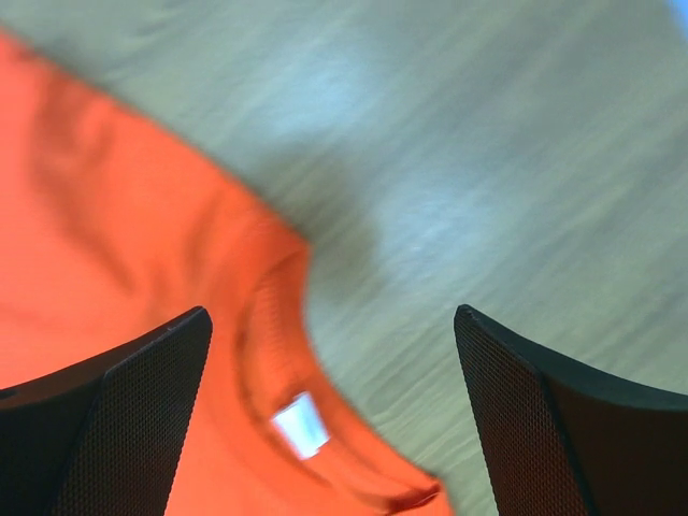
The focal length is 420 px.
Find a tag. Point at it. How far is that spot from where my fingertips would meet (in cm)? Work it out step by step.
Where the fingertips would meet: pixel (329, 316), depth ~ 14.9 cm
Tag: pixel (299, 425), depth ~ 20.5 cm
Ahead = object depth - fingertip depth = 20.5 - 14.9 = 5.6 cm
Right of the fingertips ~ -1.7 cm
Down from the fingertips ~ 6.1 cm
Total distance = sqrt(ahead**2 + right**2 + down**2) = sqrt(5.6**2 + (-1.7)**2 + 6.1**2) = 8.5 cm
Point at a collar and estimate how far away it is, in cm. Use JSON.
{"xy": [269, 323], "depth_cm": 21.8}
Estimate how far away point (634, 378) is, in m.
0.25
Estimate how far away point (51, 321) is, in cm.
20.6
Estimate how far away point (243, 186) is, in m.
0.20
